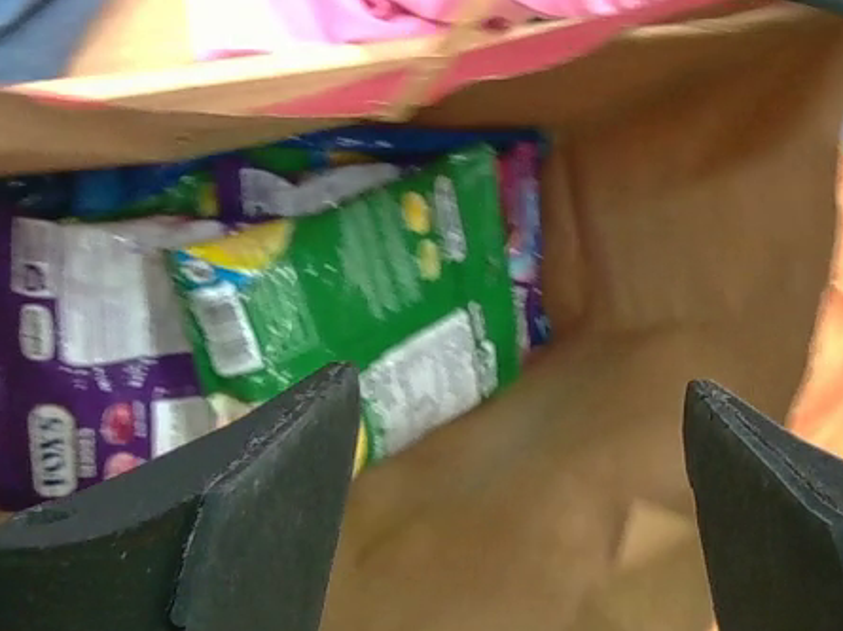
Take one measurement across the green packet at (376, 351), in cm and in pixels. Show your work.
Real size ≈ 12.1 cm
Opposite edges: (328, 211), (409, 444)
Size in the image = √((409 − 328)² + (444 − 211)²) = 247 px
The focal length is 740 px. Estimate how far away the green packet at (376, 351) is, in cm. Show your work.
Distance = focal length × real size ÷ size in the image = 740 × 12.1 ÷ 247 = 36.3 cm
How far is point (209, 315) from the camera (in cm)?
29.0
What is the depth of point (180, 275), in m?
0.29
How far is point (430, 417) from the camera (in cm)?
37.4
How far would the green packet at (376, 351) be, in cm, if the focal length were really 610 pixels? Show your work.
Distance = focal length × real size ÷ size in the image = 610 × 12.1 ÷ 247 = 29.9 cm
